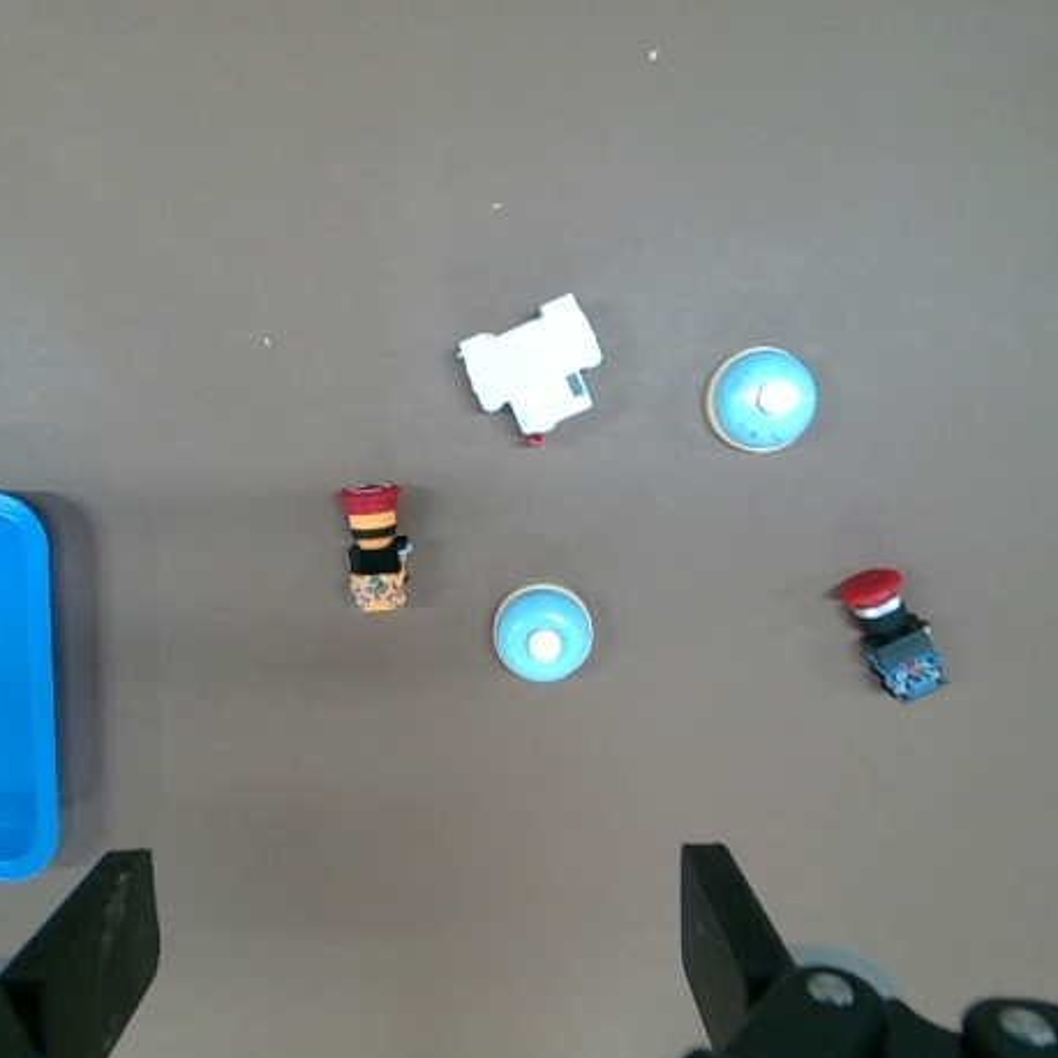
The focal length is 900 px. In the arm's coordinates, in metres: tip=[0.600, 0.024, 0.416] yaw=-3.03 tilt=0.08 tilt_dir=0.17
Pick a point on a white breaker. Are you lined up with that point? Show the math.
White breaker: pixel (532, 366)
Spot straight below the gripper: (504, 550)
Gap right in the picture ≈ 0.019 m
Gap up in the picture ≈ 0.116 m
Picture right, in the arm's axes = (cos(yaw), sin(yaw)) = (cos(-3.03), sin(-3.03)) = (-0.994, -0.111)
Picture up, in the arm's axes = (-sin(yaw), cos(yaw)) = (0.111, -0.994)
Move = gap right * picture right + gap up * picture up = 0.019 * (-0.994, -0.111) + 0.116 * (0.111, -0.994) = (-0.006, -0.117) m
Target = tip + move = (0.600, 0.024) + (-0.006, -0.117) = (0.594, -0.093) m
Length of the move = sqrt((-0.006)^2 + (-0.117)^2) = 0.117 m
Lined up (within 0.02 m)? 0.117 >= 0.02, so no
